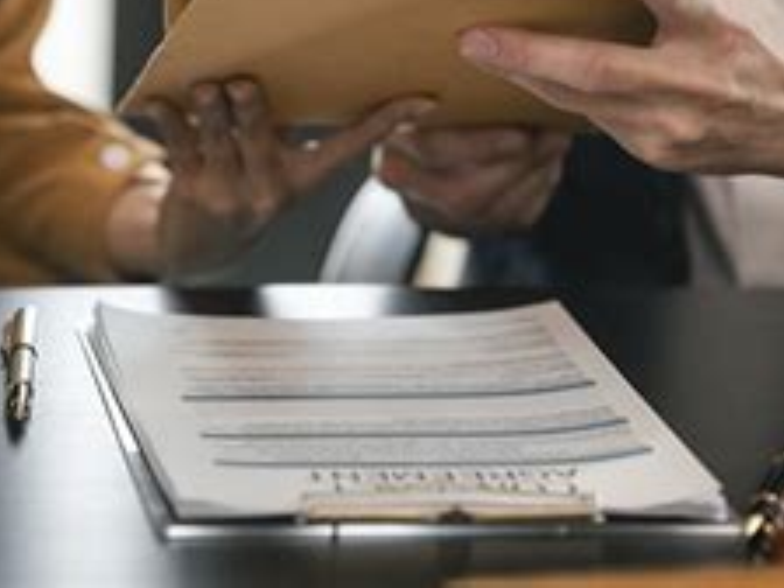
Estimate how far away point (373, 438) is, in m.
0.948
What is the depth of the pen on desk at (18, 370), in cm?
116.5
